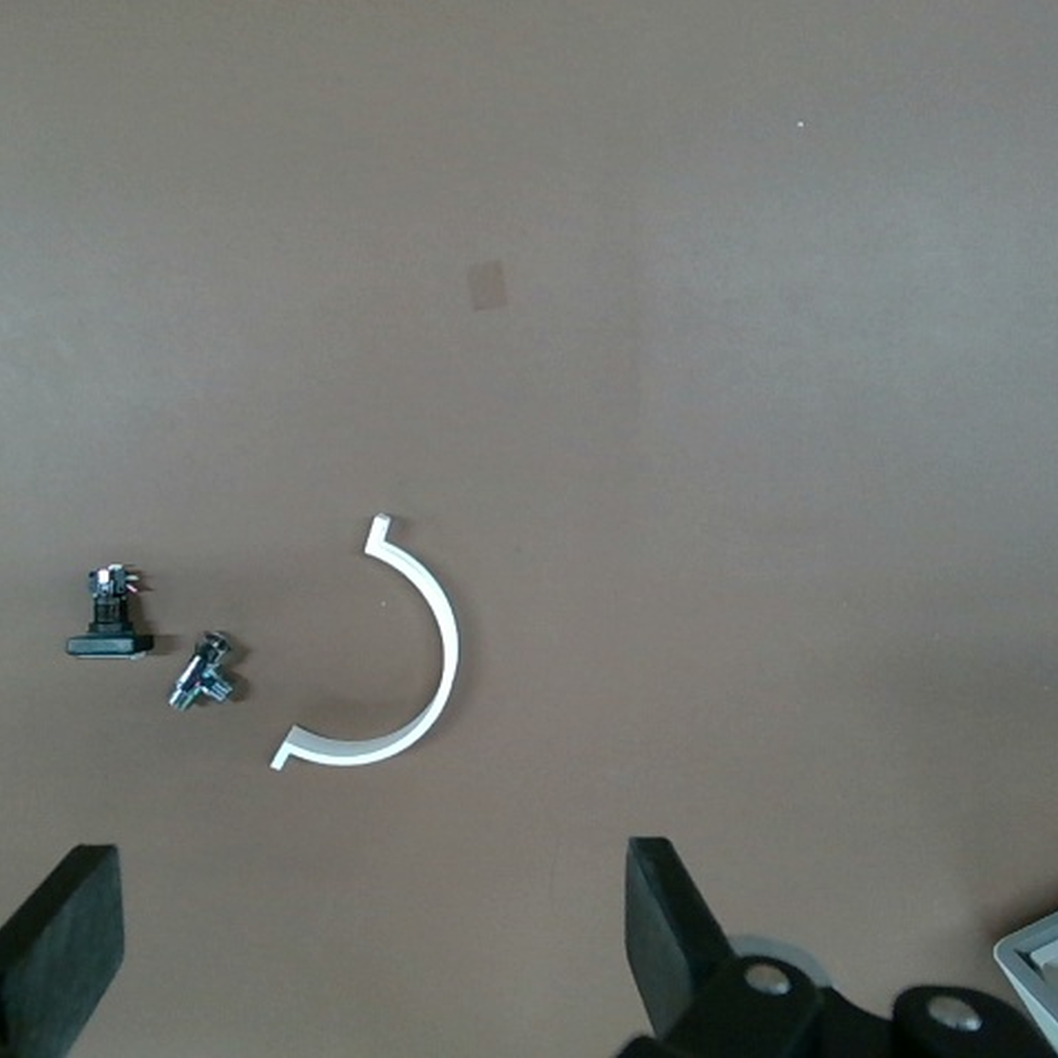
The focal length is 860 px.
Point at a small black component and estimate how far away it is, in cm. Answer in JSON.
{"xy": [111, 638], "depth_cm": 59.1}
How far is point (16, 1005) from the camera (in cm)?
11.5
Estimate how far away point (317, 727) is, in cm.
61.1
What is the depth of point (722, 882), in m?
0.60
